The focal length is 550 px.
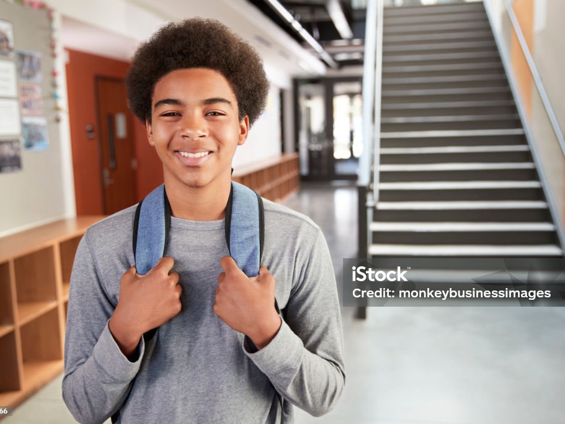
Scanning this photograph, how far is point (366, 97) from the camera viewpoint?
17.8ft

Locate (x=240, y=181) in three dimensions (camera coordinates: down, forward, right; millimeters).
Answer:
(-447, 8092, -620)

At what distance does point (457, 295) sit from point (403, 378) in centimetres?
175

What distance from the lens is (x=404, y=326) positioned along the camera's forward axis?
4.36 meters

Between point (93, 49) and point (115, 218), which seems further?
point (93, 49)

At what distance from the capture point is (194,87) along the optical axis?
3.26 ft

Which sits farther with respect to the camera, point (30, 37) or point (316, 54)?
point (316, 54)

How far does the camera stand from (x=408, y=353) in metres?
3.87

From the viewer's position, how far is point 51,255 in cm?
343

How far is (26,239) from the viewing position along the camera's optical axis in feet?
11.2

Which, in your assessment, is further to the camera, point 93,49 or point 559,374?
point 93,49

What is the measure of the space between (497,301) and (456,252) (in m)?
0.55

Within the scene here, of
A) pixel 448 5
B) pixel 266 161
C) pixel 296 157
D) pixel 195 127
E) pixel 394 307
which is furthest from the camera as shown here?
pixel 296 157

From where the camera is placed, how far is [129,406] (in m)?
1.02

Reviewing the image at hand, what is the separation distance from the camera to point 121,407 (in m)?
1.05

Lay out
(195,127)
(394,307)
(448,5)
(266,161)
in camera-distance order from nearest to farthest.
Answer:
(195,127) → (394,307) → (448,5) → (266,161)

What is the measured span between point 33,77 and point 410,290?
140 inches

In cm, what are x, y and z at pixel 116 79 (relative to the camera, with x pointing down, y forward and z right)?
(-163, 680, -205)

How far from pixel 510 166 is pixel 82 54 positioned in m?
4.73

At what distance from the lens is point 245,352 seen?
955 millimetres

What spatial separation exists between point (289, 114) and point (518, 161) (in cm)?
964

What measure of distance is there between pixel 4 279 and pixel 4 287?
51 mm

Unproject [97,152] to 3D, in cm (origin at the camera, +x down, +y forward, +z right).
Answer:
(-69, 641, -216)
